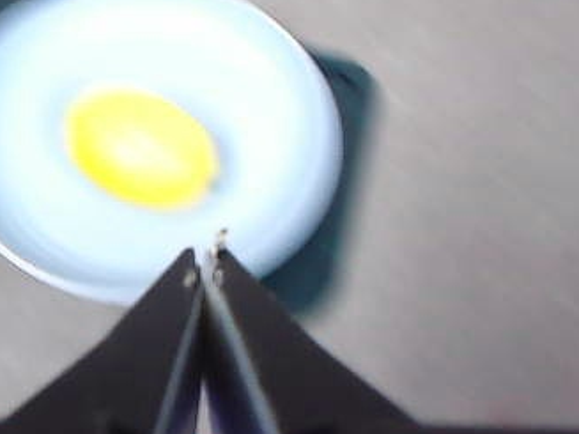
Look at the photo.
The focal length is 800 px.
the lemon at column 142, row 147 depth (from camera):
37.3 centimetres
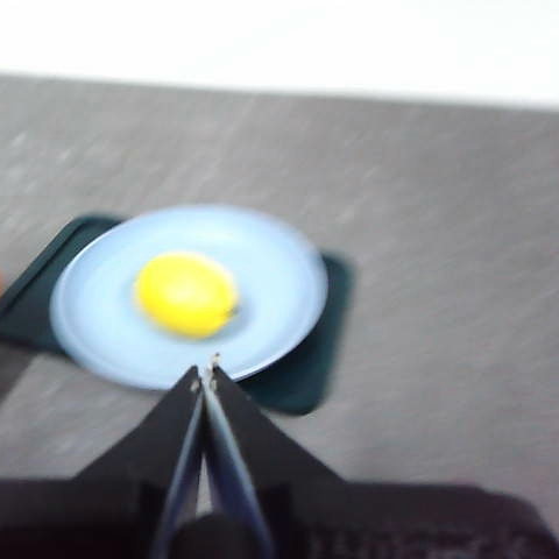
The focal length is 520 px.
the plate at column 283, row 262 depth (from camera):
42.2 centimetres
